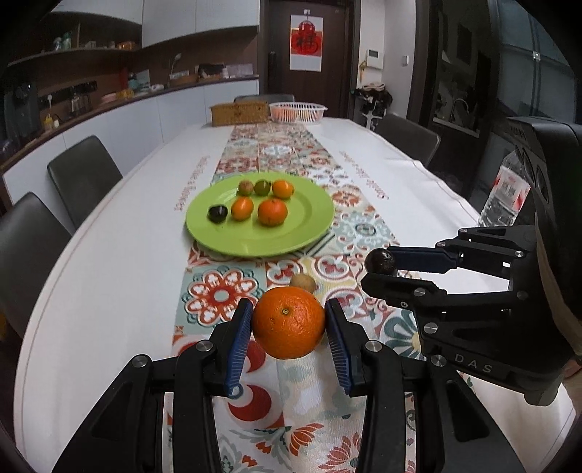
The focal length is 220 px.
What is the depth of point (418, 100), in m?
1.33
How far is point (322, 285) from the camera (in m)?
0.24
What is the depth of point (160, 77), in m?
1.40
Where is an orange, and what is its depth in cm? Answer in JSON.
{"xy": [289, 322], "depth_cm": 9.9}
